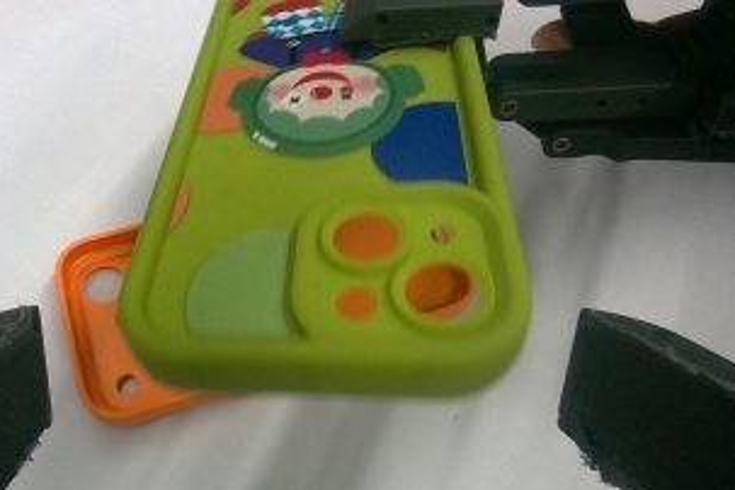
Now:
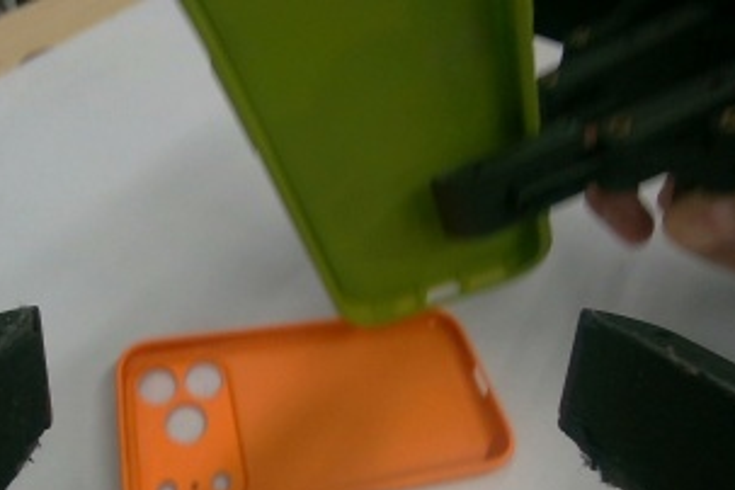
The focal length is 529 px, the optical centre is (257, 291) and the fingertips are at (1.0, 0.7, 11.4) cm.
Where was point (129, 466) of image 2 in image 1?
[83, 366]
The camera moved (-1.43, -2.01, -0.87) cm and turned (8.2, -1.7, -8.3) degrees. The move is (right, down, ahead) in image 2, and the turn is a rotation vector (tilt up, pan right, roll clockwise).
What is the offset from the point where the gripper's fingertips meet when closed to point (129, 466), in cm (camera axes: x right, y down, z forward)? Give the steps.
Match in image 1: (83, 366)
Lens distortion: small
Corrected for the turn = (83, 366) rotated by (-8.2, 1.7, 8.3) degrees = (81, 418)
Disparity in x = 81 − 129 = -48 px
Pixels from centre = 81 − 257 = -176 px
Depth = (focal length × move right − pixels from centre × move ahead) ÷ disparity = (529 × (-1.43) − (-176) × (-0.87)) ÷ (-48) = (-756.47 − 153.12) ÷ (-48) = -909.59 ÷ (-48) = 18.9 cm
Right of the camera = (x − centre x) × depth ÷ focal length = (129 − 257) × 18.9 ÷ 529 = -4.6 cm
Down from the camera = (y − centre y) × depth ÷ focal length = (466 − 291) × 18.9 ÷ 529 = 6.3 cm
From the fingertips = (right, down, depth) − fingertips = (-4.6, 6.3, 18.9) − (1.0, 0.7, 11.4) = (-5.6, 5.6, 7.5) cm
Would closing now pinch that exact spot? no
